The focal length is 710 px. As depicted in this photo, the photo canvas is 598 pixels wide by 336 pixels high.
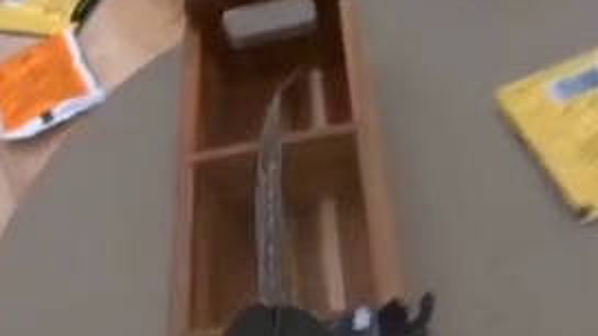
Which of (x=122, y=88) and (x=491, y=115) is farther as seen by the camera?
(x=122, y=88)

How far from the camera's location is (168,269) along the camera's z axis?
12.02 inches

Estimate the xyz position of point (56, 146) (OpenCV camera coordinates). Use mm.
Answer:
(-130, -12, 369)

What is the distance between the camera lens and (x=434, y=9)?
37.2cm

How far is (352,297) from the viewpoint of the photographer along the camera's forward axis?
27.5cm

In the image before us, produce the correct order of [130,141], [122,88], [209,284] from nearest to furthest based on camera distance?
[209,284]
[130,141]
[122,88]

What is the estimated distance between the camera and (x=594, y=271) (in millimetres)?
269

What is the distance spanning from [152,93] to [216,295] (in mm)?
145

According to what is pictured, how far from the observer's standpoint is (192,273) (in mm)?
255

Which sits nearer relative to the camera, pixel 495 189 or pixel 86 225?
pixel 495 189

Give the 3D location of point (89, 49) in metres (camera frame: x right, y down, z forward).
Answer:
(-0.125, -0.071, 0.417)

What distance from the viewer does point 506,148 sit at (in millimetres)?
310

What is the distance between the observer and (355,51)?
11.57 inches

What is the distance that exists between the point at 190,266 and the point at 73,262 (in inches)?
3.63

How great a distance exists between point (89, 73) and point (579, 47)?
24.7cm

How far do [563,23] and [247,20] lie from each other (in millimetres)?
145

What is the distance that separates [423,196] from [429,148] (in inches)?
1.02

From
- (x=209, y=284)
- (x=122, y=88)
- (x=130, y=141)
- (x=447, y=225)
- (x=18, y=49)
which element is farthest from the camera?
(x=18, y=49)

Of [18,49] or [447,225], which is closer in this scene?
[447,225]

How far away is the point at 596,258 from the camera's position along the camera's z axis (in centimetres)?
27.2

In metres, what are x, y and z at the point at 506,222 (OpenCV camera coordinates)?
(0.079, 0.022, 0.288)

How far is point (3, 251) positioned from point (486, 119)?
23.2 cm

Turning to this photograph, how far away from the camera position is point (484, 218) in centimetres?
29.1
